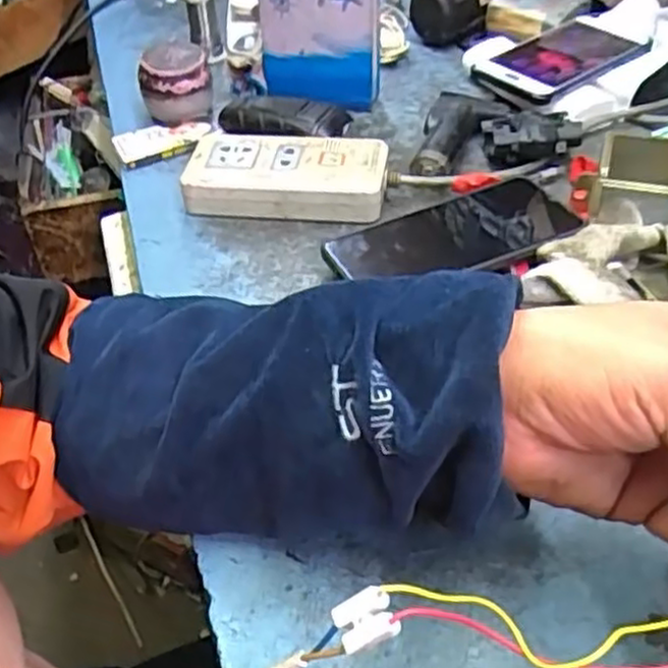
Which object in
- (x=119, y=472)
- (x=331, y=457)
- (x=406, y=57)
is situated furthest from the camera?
(x=406, y=57)

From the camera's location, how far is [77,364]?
1.168 feet

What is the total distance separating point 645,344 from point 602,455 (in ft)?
0.166

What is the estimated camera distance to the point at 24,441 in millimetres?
340

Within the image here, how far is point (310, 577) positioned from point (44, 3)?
128.4 centimetres

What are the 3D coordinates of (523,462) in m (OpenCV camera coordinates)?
(0.072, 0.050, 0.292)

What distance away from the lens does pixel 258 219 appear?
56.9 cm

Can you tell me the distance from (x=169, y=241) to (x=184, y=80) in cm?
17.1

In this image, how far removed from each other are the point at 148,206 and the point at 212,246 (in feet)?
0.268

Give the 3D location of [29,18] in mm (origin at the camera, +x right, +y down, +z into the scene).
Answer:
(-531, -546, 1323)

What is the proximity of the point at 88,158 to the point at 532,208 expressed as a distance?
513mm

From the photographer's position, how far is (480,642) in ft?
1.078

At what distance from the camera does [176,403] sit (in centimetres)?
32.5

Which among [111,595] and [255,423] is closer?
[255,423]

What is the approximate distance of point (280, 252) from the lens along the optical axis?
0.545 meters

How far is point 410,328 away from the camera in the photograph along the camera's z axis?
297 mm

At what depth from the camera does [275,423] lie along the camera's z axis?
1.020 ft

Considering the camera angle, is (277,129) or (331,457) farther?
(277,129)

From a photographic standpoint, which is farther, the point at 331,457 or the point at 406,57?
the point at 406,57

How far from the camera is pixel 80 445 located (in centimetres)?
34.1

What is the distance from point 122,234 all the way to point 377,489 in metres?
0.399

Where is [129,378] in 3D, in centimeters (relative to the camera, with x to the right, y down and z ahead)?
(-9.5, 2.1, 34.5)

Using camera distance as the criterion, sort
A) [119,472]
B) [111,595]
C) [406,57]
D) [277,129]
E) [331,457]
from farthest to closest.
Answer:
1. [111,595]
2. [406,57]
3. [277,129]
4. [119,472]
5. [331,457]
